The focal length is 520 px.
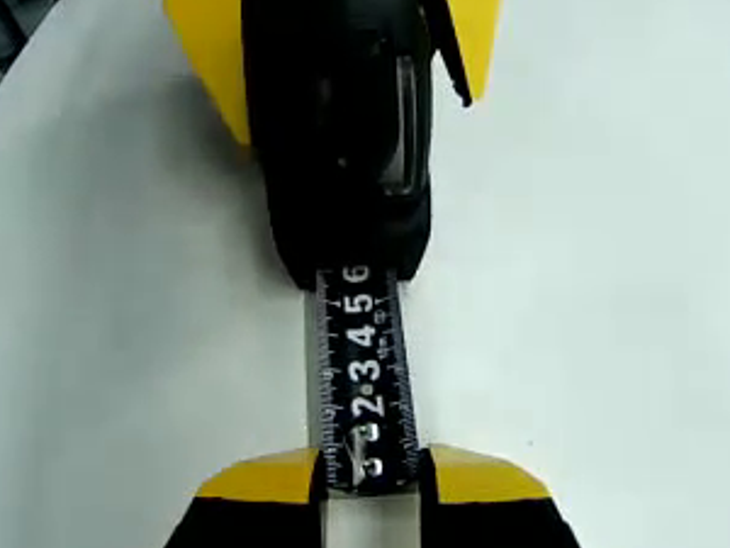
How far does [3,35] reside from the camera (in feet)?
3.666

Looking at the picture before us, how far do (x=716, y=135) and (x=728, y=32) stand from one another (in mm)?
123

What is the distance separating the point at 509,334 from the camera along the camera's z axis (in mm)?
148

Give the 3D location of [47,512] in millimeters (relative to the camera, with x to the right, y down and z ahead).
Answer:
(-90, 73, 118)

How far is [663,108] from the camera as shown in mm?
201

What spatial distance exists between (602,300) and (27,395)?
0.608 feet

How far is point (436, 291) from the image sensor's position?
0.514 feet

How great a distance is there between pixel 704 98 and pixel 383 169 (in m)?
0.195

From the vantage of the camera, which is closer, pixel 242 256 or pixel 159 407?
pixel 159 407

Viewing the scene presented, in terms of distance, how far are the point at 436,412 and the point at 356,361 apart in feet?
0.089

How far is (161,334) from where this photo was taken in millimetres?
149

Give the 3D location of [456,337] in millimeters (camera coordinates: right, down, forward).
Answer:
(26, 19, 148)

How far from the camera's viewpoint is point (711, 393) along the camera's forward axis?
0.134 m

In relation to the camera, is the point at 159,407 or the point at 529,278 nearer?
the point at 159,407

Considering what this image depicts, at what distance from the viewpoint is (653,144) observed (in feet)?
0.620

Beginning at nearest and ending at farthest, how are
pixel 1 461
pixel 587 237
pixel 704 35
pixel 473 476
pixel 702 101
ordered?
pixel 473 476 → pixel 1 461 → pixel 587 237 → pixel 702 101 → pixel 704 35

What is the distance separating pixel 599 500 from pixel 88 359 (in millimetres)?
155

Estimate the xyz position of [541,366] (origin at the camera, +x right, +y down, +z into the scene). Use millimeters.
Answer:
(51, 28, 143)

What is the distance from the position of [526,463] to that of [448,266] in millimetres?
65

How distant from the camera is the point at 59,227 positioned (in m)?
0.170

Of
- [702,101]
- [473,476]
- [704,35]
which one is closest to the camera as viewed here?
[473,476]

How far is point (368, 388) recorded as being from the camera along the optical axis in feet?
0.417
